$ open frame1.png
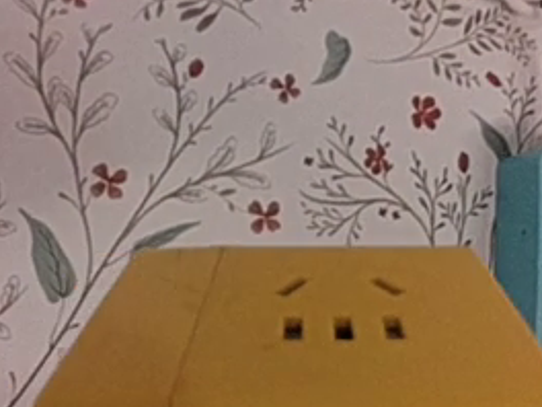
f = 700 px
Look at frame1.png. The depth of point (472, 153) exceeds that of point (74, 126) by 6.5 centimeters.
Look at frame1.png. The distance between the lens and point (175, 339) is 8.2 centimeters.
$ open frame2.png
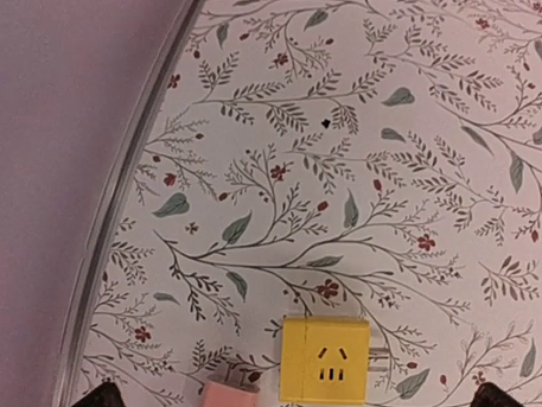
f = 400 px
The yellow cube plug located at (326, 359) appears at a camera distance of 25.2 centimeters.
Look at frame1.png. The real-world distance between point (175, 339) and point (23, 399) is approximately 17.4 centimeters.
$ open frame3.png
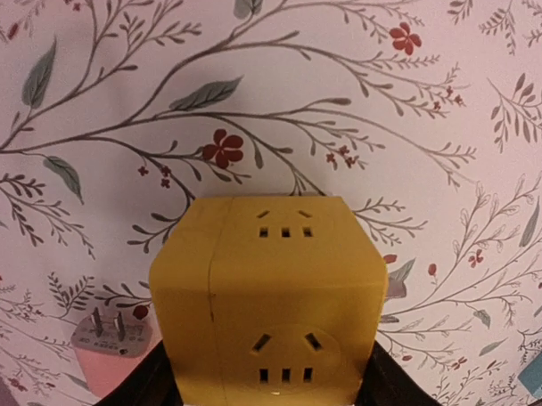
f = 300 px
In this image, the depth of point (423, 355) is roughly 17.4 centimeters.
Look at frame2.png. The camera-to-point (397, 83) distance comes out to 35.5 centimeters.
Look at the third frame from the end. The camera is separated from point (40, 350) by 23.6 centimeters.
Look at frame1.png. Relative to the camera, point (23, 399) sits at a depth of 23.0 centimeters.
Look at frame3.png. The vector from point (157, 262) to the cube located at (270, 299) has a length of 2.9 centimeters.
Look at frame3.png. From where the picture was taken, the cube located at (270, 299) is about 6.8 centimeters away.
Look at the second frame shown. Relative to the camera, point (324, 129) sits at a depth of 35.1 centimeters.
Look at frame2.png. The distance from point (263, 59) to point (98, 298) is 26.9 centimeters.
